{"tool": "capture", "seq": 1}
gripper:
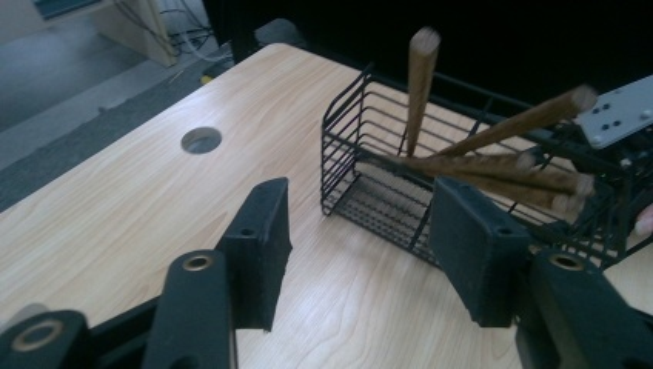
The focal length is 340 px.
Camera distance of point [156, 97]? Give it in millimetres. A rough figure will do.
It's roughly 1416 mm from the lens.

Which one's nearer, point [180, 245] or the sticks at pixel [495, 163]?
The sticks at pixel [495, 163].

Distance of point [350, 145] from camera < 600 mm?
Yep

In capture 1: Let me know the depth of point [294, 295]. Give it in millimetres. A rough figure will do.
Its depth is about 293 mm.

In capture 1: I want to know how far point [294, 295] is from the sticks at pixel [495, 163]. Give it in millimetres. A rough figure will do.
Just about 208 mm.

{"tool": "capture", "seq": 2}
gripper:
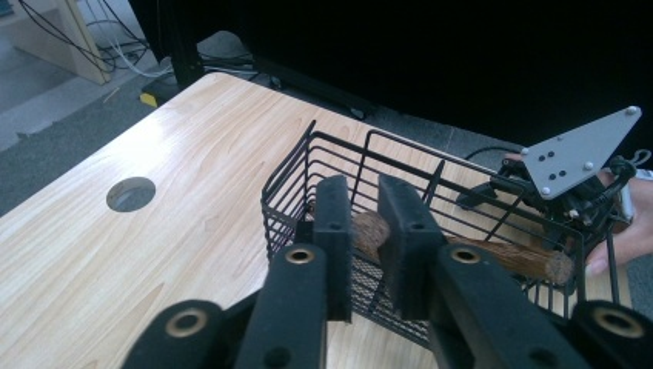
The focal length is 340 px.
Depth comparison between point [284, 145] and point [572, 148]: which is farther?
Point [284, 145].

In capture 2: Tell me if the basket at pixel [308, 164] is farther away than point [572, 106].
Nope

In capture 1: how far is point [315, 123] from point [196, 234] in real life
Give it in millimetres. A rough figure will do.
Roughly 205 mm.

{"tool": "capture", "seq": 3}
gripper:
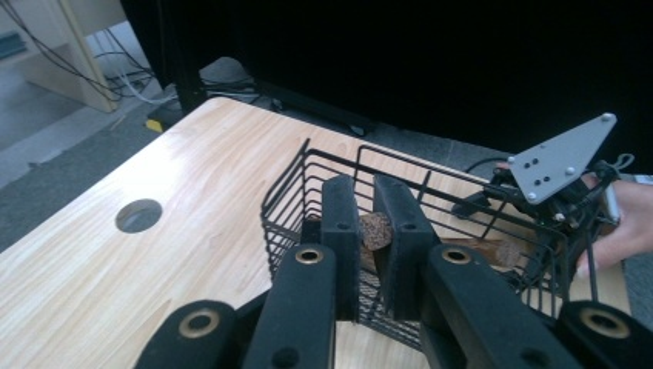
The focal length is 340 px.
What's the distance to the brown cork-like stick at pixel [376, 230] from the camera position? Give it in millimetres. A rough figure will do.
Somewhere near 85 mm.

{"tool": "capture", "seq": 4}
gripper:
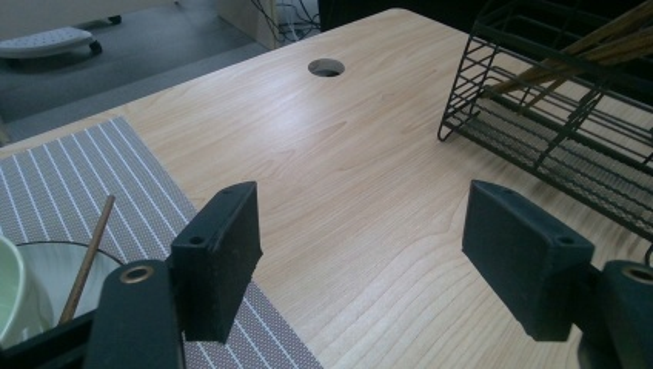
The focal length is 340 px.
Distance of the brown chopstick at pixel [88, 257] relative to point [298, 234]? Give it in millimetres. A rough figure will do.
I get 141 mm.

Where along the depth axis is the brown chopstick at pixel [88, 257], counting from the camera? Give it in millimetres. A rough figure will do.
Close to 209 mm.

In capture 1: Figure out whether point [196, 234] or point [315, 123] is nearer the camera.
That would be point [196, 234].

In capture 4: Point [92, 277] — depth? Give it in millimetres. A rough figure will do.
Somewhere near 213 mm.

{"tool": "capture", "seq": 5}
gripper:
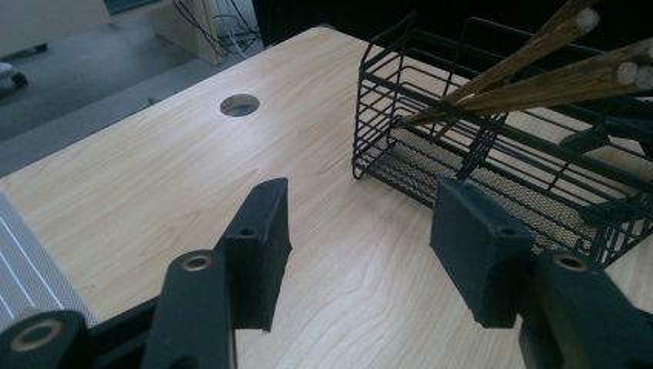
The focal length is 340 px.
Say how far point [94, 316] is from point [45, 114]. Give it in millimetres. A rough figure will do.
Just about 1549 mm.

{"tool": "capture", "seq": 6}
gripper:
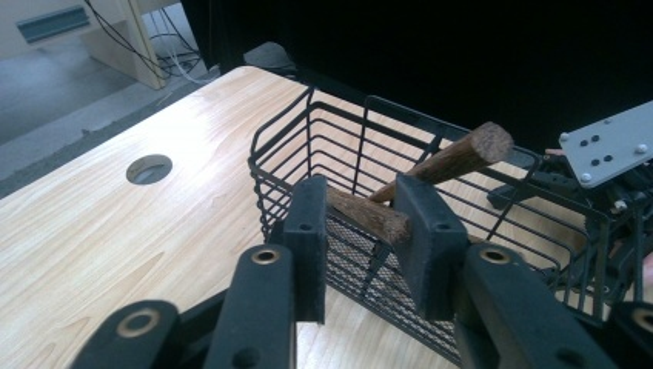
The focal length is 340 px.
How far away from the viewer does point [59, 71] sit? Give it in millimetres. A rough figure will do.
The depth is 1650 mm.

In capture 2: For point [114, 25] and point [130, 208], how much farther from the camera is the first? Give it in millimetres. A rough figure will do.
It's 1374 mm deeper.

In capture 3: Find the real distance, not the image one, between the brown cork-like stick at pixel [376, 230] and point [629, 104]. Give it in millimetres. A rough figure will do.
About 1156 mm.

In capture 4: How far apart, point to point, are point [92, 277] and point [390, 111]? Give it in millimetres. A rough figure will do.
roughly 318 mm

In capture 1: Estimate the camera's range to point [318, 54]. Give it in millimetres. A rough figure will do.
The depth is 1542 mm.

